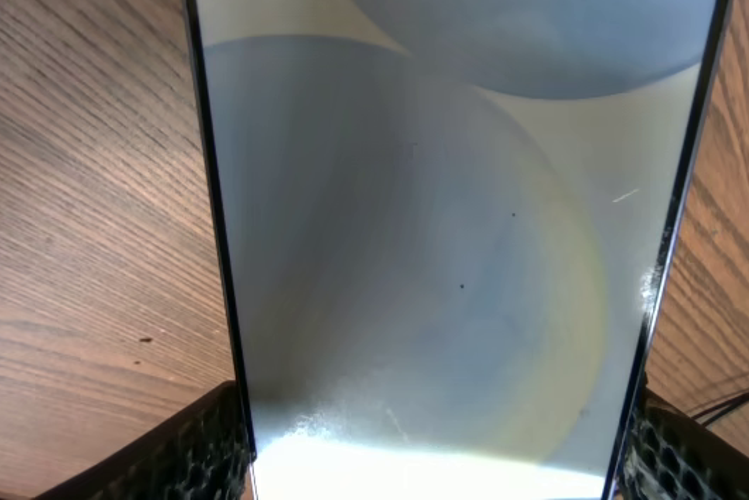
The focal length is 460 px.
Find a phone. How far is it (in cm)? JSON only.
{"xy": [449, 132], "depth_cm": 6.6}
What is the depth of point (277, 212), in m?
0.071
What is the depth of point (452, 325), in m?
0.078
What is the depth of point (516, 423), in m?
0.085
